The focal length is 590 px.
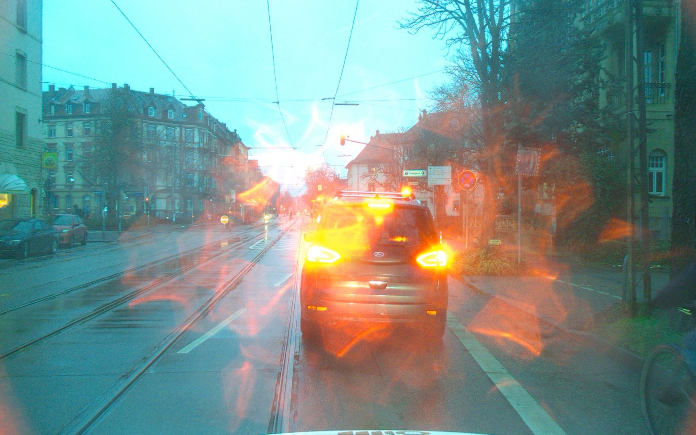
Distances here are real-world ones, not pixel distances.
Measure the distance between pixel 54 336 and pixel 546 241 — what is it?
697 inches

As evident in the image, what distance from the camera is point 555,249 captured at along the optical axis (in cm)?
2139

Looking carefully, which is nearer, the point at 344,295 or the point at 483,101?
the point at 344,295

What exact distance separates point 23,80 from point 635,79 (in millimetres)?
38059

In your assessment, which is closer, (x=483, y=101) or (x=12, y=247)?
(x=483, y=101)

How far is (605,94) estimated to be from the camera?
25.4 metres

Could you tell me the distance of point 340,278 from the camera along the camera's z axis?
6.69 metres

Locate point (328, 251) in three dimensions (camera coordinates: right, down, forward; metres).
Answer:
(-0.29, 0.41, 6.72)

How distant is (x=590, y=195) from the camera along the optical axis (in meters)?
17.7

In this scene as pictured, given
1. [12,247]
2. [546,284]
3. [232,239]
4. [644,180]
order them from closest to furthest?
1. [644,180]
2. [546,284]
3. [12,247]
4. [232,239]

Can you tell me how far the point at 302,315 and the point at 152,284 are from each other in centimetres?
746

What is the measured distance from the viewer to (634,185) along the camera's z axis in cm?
807

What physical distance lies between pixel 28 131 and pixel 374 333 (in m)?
37.0

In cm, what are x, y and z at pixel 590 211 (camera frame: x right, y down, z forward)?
(716, -6, 1770)

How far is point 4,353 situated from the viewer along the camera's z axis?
21.5ft

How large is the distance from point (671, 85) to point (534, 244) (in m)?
8.50

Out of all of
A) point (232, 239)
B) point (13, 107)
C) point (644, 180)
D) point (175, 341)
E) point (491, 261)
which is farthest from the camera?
point (232, 239)

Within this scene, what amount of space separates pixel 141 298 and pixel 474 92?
459 inches

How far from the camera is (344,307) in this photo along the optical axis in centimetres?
663

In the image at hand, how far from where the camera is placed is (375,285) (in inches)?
261

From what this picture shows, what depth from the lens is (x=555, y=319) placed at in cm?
923

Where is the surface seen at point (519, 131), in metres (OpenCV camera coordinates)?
(5.93, -2.81, 20.91)

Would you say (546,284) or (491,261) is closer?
(546,284)
